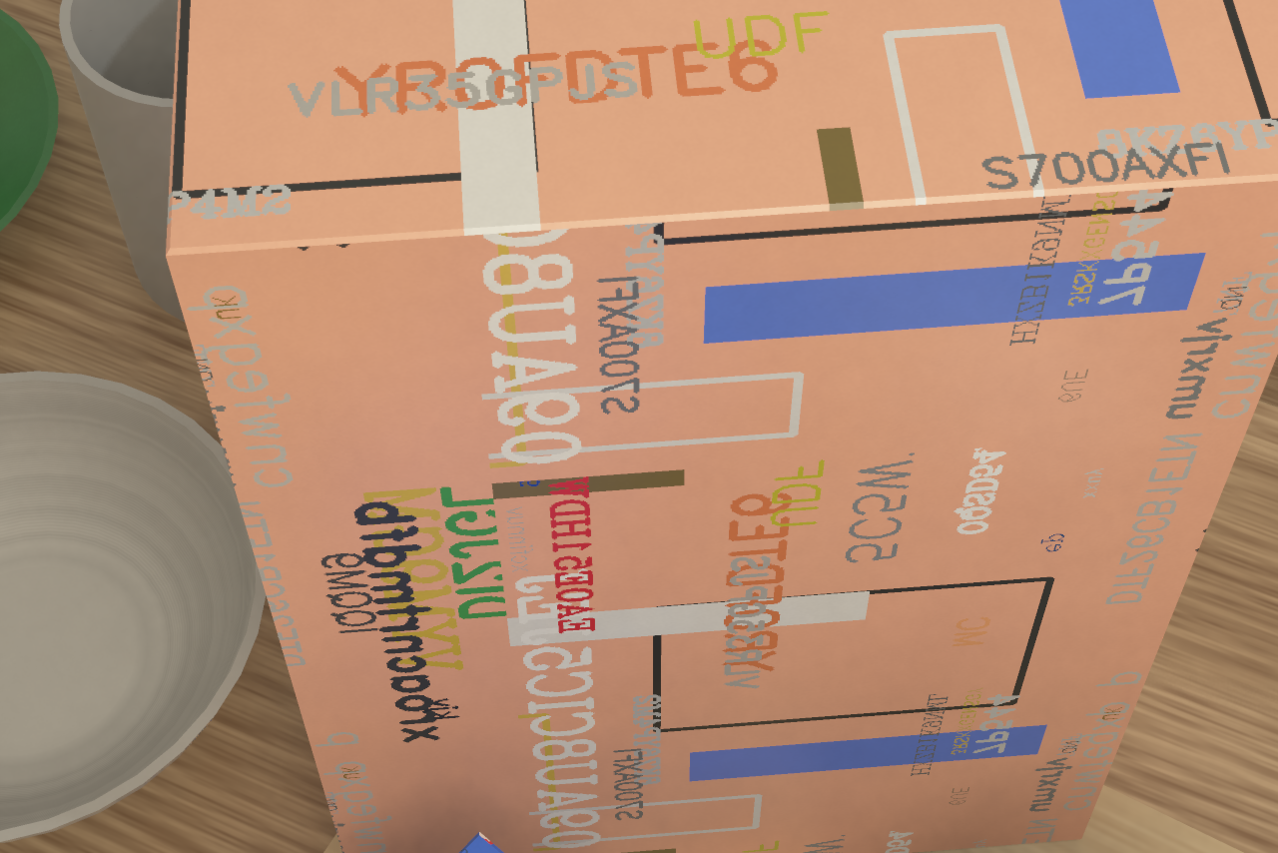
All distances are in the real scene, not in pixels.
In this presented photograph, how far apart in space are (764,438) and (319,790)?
233 millimetres

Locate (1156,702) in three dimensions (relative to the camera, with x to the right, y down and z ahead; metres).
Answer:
(0.142, 0.076, 0.600)

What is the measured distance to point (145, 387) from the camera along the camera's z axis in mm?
661

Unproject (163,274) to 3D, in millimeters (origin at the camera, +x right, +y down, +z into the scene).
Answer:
(-143, -46, 657)

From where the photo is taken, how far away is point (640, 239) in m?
0.352

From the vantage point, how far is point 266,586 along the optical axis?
1.420 feet

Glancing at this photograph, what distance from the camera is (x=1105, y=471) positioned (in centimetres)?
42.3

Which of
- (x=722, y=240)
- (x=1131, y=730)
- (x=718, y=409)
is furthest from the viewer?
(x=1131, y=730)

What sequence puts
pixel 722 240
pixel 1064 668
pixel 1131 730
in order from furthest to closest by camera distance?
pixel 1131 730 → pixel 1064 668 → pixel 722 240

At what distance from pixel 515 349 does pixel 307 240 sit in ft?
0.147

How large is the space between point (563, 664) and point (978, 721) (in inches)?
4.14

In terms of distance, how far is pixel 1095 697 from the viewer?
0.505 meters

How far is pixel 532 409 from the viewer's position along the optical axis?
389mm

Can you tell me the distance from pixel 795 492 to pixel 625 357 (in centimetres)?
5.8

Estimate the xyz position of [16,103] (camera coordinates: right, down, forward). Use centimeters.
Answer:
(-20.0, -10.4, 70.5)

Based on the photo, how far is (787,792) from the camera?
1.755ft

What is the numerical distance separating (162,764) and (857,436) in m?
0.228

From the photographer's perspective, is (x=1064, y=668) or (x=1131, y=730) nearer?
(x=1064, y=668)

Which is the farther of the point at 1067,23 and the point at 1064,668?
the point at 1064,668

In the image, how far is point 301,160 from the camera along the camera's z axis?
0.356 meters

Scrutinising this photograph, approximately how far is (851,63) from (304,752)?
11.77 inches

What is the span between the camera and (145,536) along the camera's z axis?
2.034ft
